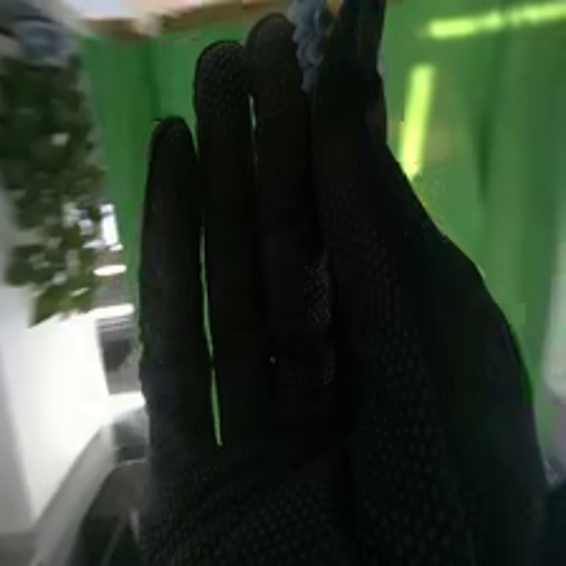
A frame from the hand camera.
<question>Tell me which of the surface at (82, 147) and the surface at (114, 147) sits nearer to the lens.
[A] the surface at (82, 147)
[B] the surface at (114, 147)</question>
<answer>[B] the surface at (114, 147)</answer>
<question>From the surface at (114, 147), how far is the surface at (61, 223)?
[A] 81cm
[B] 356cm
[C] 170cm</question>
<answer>[C] 170cm</answer>
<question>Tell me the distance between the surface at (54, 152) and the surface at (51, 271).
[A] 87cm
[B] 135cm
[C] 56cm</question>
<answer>[C] 56cm</answer>
